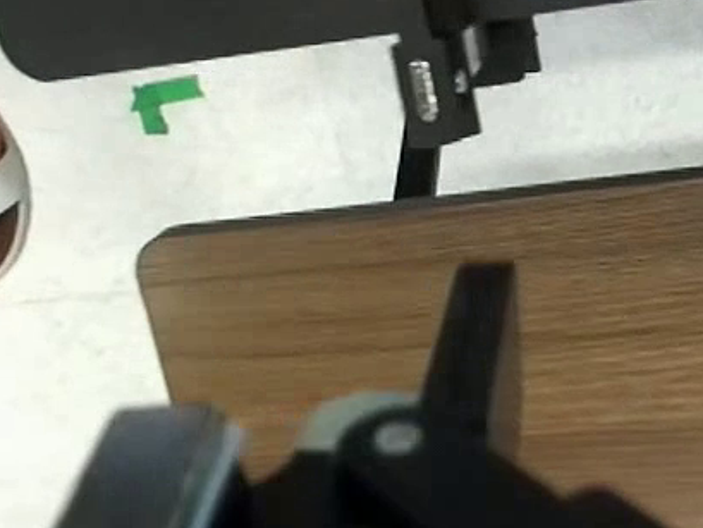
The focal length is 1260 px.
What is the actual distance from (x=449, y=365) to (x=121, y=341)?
139.5cm

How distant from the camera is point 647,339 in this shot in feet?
1.73

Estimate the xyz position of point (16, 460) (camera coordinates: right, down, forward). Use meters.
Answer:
(-0.369, 0.221, 1.606)

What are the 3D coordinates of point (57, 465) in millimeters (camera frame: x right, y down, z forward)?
(-322, 227, 1593)

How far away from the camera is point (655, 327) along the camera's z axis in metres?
0.52

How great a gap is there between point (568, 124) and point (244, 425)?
0.73 m

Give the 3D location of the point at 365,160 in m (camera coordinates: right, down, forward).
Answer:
(0.016, -0.108, 1.343)

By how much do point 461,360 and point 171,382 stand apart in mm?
481

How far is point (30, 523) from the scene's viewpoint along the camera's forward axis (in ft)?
5.36

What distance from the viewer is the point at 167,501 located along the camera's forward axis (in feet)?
0.36

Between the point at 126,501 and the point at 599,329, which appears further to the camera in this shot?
the point at 599,329

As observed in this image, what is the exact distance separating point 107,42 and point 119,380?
105.0 centimetres

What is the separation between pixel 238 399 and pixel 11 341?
999mm

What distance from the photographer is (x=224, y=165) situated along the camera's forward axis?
1.39 m

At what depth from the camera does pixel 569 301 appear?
1.746ft

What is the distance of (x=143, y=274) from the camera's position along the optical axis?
59.1 cm

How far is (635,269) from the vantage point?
51.7 centimetres

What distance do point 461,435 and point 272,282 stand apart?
0.46 metres

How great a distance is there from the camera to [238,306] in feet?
1.92
